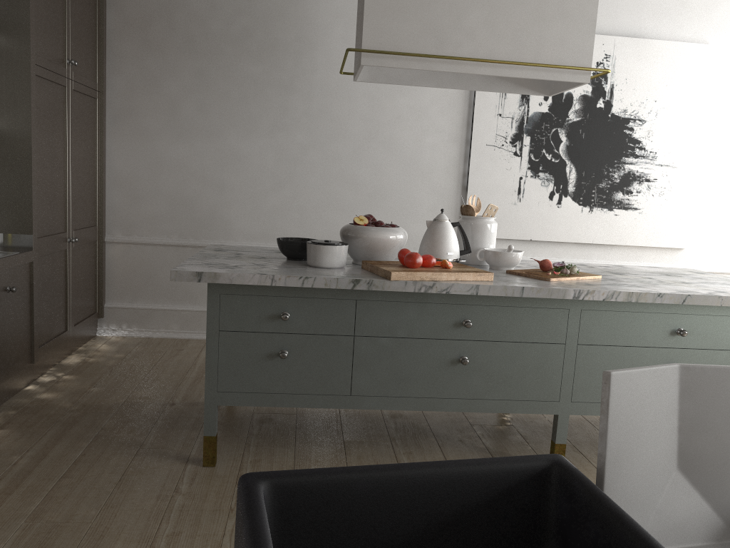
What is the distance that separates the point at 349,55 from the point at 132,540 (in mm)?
3034

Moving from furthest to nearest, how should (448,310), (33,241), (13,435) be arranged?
(33,241), (13,435), (448,310)

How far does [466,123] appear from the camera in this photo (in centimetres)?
403

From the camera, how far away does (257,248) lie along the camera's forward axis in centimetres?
285

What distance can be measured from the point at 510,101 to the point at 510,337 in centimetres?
218

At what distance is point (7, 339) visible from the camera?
8.88 ft

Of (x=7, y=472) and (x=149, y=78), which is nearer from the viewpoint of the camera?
(x=7, y=472)

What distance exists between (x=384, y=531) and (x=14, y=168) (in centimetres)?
258

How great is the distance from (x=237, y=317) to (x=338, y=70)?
2.23m

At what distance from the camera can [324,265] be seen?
7.63ft

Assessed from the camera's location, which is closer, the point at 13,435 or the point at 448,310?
the point at 448,310

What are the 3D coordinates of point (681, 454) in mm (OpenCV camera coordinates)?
(593, 338, 1187)

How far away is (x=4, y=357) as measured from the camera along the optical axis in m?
2.69

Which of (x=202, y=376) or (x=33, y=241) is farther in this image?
(x=202, y=376)

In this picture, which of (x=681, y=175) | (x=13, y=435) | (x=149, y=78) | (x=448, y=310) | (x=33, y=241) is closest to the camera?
(x=448, y=310)

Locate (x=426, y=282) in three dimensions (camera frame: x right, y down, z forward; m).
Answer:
(0.21, 0.03, 2.15)

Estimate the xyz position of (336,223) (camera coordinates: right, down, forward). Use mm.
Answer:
(-185, -322, 4045)

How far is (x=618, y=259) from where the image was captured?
425 cm

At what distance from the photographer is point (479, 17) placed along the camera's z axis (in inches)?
94.3

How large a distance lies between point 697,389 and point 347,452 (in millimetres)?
1536

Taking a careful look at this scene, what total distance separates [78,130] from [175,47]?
2.62 ft

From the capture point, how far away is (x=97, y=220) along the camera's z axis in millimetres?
3827

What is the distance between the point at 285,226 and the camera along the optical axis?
13.2ft
